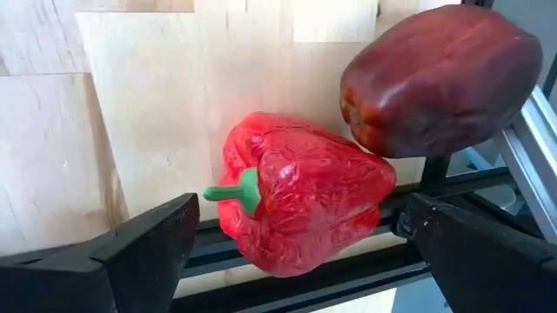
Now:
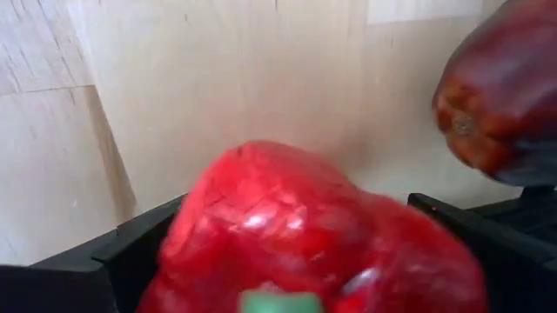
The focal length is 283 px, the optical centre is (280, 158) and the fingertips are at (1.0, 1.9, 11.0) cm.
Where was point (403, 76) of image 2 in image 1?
[321, 79]
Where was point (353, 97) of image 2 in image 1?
[287, 93]
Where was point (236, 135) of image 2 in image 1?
[198, 117]
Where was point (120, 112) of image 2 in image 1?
[110, 98]
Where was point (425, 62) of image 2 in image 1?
[336, 70]
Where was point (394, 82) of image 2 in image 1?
[315, 83]
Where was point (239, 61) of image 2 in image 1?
[200, 63]
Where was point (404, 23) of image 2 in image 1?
[319, 43]
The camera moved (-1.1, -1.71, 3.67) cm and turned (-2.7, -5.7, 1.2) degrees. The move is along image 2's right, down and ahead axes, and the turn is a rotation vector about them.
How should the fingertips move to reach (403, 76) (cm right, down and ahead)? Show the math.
Same point in image 1: (321, 79)
Lens distortion: small
Corrected for the turn = (321, 79) rotated by (2.7, 5.7, -1.2) degrees = (349, 62)
Parallax in x = 349 - 403 = -54 px
Pixels from centre = 349 - 280 = 69 px
Depth = (focal length * move right - pixels from centre * move ahead) / parallax = (283 * (-1.1) - 69 * 3.67) / (-54) = (-311.3 - 253.23) / (-54) = -564.53 / (-54) = 10.5 cm
Right of the camera = (x - centre x) * depth / focal length = (403 - 280) * 10.5 / 283 = 4.6 cm
Down from the camera = (y - centre y) * depth / focal length = (76 - 158) * 10.5 / 283 = -3.0 cm
Offset = (right, down, depth) - fingertips = (4.6, -3.0, 10.5) - (1.0, 1.9, 11.0) = (3.6, -4.9, -0.5) cm
Between the fingers? no
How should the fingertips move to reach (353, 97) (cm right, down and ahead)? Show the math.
Same point in image 1: (287, 93)
Lens distortion: small
Corrected for the turn = (287, 93) rotated by (2.7, 5.7, -1.2) degrees = (314, 78)
Parallax in x = 314 - 353 = -39 px
Pixels from centre = 314 - 280 = 34 px
Depth = (focal length * move right - pixels from centre * move ahead) / parallax = (283 * (-1.1) - 34 * 3.67) / (-39) = (-311.3 - 124.78) / (-39) = -436.08 / (-39) = 11.2 cm
Right of the camera = (x - centre x) * depth / focal length = (353 - 280) * 11.2 / 283 = 2.9 cm
Down from the camera = (y - centre y) * depth / focal length = (97 - 158) * 11.2 / 283 = -2.4 cm
Offset = (right, down, depth) - fingertips = (2.9, -2.4, 11.2) - (1.0, 1.9, 11.0) = (1.9, -4.3, 0.2) cm
Between the fingers? no
